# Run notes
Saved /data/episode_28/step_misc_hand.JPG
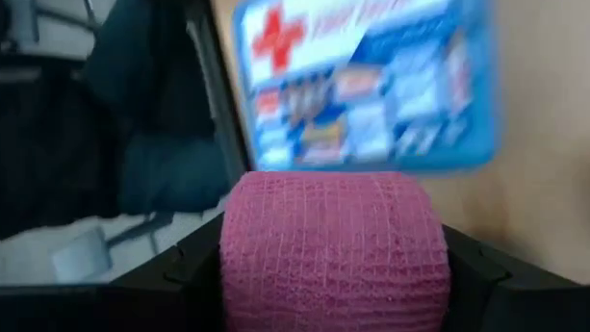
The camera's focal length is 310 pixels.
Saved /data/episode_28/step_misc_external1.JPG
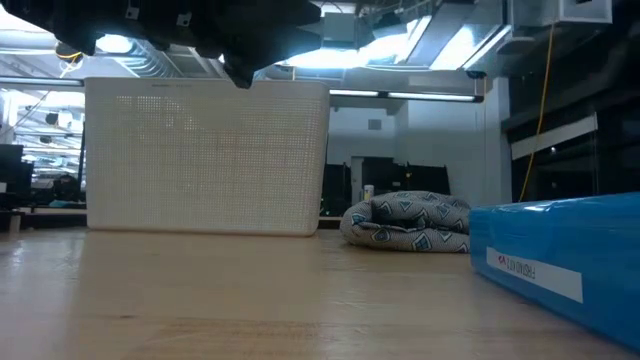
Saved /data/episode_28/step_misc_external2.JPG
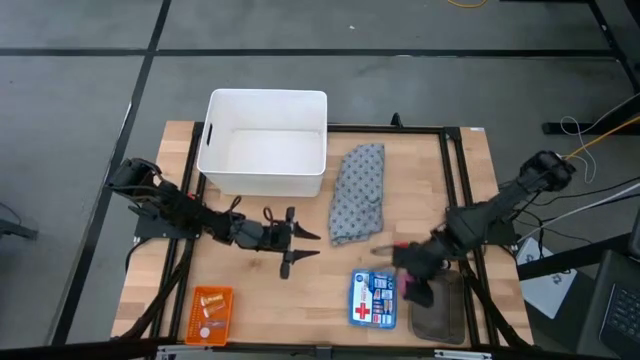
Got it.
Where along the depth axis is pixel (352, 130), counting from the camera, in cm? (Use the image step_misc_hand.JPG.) 17.7
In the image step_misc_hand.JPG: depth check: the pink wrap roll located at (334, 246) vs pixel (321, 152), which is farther pixel (321, 152)
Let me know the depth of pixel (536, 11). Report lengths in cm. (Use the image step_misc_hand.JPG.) 16.1
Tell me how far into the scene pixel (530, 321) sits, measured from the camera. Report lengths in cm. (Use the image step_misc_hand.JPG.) 5.1
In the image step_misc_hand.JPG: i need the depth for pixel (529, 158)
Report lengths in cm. 17.2
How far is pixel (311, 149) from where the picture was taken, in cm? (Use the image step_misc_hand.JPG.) 19.3
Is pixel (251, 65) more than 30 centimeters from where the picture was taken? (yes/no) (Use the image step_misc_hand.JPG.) No
